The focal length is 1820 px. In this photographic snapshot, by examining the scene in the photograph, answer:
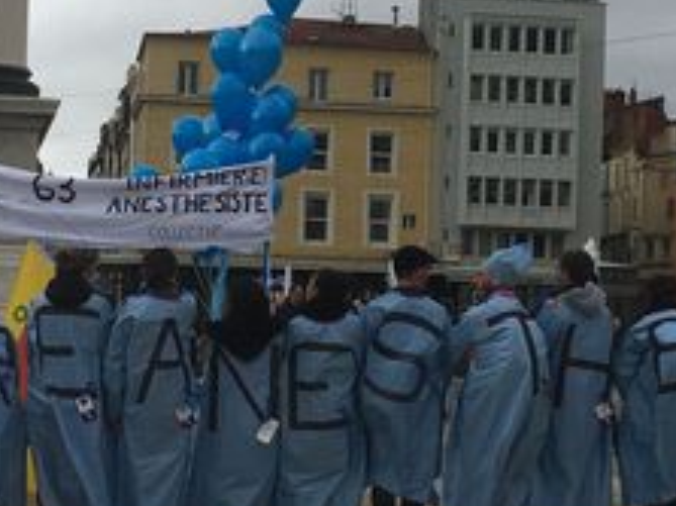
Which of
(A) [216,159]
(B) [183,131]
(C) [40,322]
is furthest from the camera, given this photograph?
(B) [183,131]

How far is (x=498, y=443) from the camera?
10.7 metres

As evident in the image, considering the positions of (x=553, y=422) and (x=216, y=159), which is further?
(x=216, y=159)

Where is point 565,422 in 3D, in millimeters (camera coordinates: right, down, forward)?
(1354, 1015, 11043)

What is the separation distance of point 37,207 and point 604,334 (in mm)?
3735

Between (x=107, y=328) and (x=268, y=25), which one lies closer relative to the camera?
(x=107, y=328)

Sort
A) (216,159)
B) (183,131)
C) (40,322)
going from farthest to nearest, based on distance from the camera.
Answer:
(183,131), (216,159), (40,322)

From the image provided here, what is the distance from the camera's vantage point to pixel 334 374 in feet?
35.7

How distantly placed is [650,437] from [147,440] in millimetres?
3083

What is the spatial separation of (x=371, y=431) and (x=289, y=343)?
2.41 ft

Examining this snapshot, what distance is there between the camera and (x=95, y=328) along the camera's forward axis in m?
10.6

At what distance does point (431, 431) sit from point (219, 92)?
5588mm

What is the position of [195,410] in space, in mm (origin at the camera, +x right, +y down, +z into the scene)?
(-836, 924, 10667)

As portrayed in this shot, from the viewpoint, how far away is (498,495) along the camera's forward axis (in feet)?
35.6

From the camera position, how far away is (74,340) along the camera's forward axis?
1055 centimetres

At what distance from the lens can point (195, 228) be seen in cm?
1200

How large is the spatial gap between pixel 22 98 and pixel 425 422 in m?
12.1

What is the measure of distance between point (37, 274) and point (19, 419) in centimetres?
303

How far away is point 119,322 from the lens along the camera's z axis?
10.5 metres

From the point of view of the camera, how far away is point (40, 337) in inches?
415

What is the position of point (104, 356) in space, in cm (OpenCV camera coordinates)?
(-137, 61, 1066)

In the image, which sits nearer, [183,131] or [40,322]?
[40,322]

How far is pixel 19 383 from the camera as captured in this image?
430 inches
